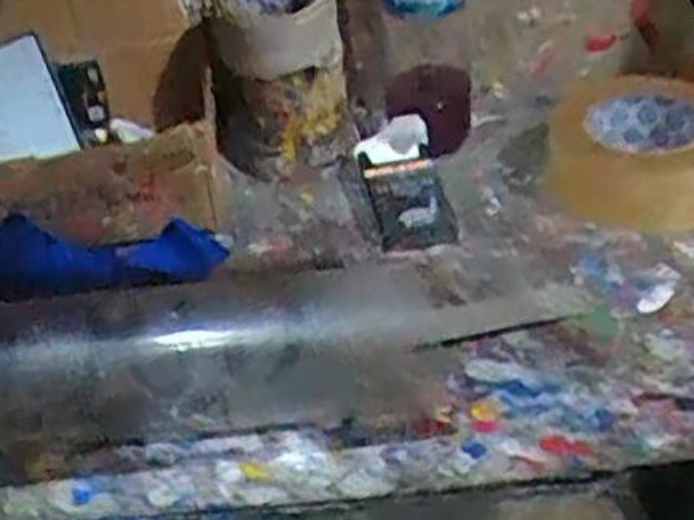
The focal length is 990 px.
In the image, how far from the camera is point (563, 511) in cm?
53.1

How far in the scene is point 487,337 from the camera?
612 millimetres

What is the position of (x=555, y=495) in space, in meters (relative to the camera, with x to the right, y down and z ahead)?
(0.110, 0.125, 0.538)

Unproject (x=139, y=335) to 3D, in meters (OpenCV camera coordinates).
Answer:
(-0.116, 0.043, 0.545)

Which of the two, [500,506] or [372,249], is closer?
[500,506]

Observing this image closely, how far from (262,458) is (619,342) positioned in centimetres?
22.4

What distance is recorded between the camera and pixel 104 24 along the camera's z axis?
2.418 ft

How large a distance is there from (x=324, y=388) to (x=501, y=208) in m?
0.225

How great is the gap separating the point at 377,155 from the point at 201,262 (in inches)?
5.98

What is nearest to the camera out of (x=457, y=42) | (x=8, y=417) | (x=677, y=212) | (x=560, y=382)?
(x=8, y=417)

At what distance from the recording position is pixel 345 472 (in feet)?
1.809

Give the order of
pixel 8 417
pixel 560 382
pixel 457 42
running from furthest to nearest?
pixel 457 42 > pixel 560 382 > pixel 8 417

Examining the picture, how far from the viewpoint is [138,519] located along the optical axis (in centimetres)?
53.4

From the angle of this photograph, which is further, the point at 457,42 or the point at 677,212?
the point at 457,42

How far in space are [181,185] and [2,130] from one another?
0.515 feet

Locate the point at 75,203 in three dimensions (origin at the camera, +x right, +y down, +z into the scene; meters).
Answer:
(-0.185, -0.039, 0.658)

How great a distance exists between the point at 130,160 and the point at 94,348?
0.160m

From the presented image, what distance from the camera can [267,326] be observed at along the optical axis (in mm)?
559

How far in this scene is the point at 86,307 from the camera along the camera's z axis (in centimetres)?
56.3

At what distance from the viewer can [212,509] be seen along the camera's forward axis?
1.762 ft

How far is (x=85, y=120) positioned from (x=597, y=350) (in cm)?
42.7

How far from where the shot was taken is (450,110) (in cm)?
74.3

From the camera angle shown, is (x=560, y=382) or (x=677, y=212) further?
(x=677, y=212)
